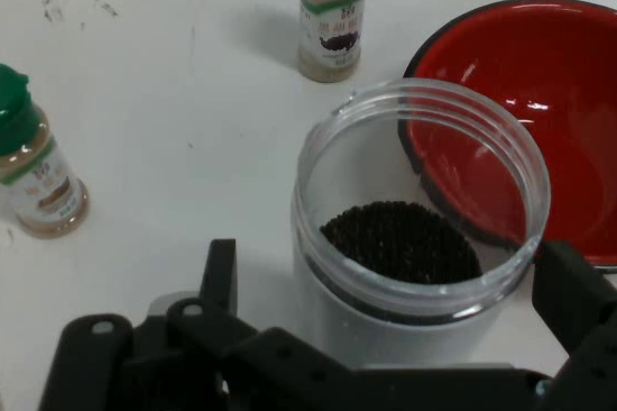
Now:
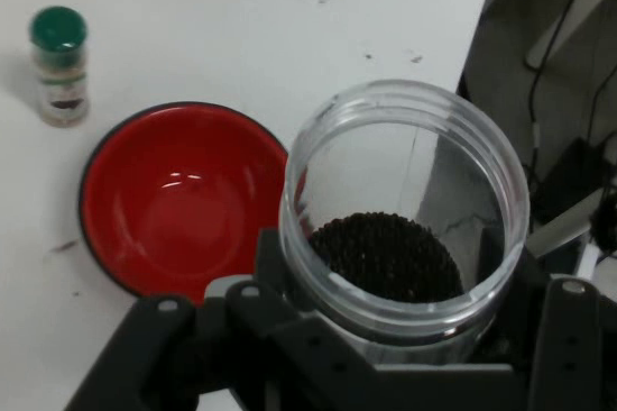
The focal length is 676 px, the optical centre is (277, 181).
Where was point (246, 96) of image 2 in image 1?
hidden
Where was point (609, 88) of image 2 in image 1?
out of view
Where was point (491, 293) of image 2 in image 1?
moved
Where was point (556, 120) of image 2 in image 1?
out of view
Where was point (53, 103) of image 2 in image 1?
[324, 43]
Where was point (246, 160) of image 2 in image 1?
[603, 67]
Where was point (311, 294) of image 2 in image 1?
moved
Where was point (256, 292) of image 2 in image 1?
on the gripper
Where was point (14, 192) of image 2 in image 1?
[292, 166]
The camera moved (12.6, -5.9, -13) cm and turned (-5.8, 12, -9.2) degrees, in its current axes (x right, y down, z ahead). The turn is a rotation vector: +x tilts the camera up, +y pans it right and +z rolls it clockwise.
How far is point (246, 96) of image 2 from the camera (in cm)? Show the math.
Same point in image 1: hidden, so can't triangulate
Estimated depth ≈ 57.7 cm
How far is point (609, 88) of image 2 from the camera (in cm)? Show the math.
Same point in image 1: out of view, so can't triangulate
Estimated depth ≈ 139.1 cm
